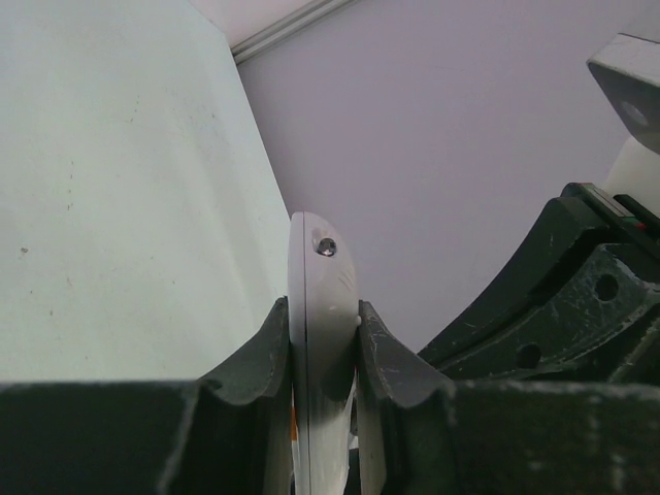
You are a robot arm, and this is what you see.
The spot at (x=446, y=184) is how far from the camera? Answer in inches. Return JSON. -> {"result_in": 30.1}
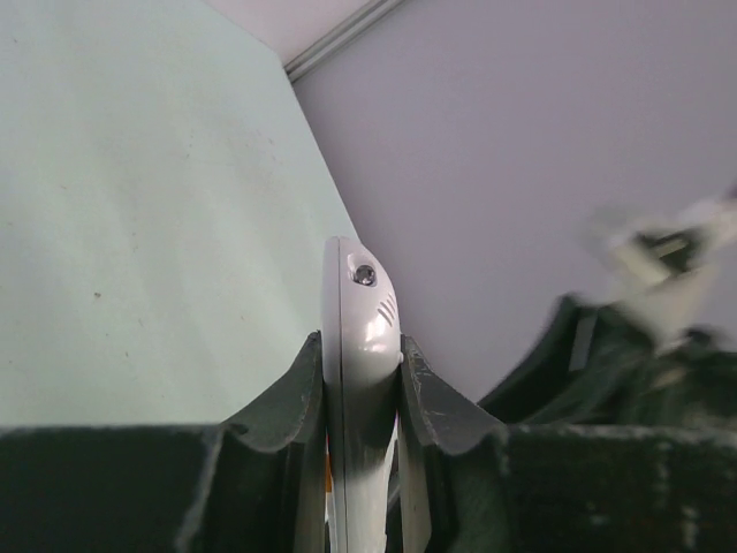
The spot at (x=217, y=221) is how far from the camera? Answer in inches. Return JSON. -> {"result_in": 18.5}
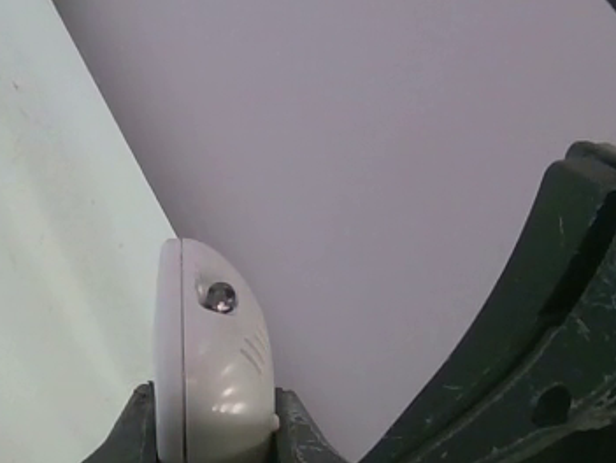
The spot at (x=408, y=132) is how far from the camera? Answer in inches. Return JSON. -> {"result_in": 31.0}
